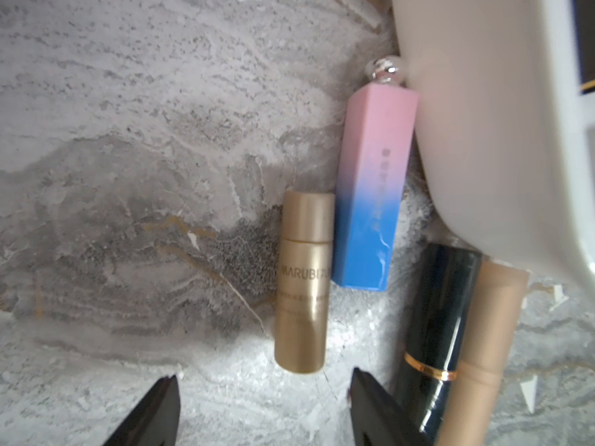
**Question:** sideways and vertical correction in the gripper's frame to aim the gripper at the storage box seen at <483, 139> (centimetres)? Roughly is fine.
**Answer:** 6 centimetres to the right, then 7 centimetres up

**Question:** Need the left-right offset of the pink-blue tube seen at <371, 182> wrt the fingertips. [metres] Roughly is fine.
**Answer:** 0.04 metres to the right

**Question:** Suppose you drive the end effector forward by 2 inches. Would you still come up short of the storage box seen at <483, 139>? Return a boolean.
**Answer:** false

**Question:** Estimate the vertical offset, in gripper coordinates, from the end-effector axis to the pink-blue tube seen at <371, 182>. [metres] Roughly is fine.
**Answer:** 0.05 metres up

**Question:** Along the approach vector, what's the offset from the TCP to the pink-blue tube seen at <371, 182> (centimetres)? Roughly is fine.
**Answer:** 3 centimetres

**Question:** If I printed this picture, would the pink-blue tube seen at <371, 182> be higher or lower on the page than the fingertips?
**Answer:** higher

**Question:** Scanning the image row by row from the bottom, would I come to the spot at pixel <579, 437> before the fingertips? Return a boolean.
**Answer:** true

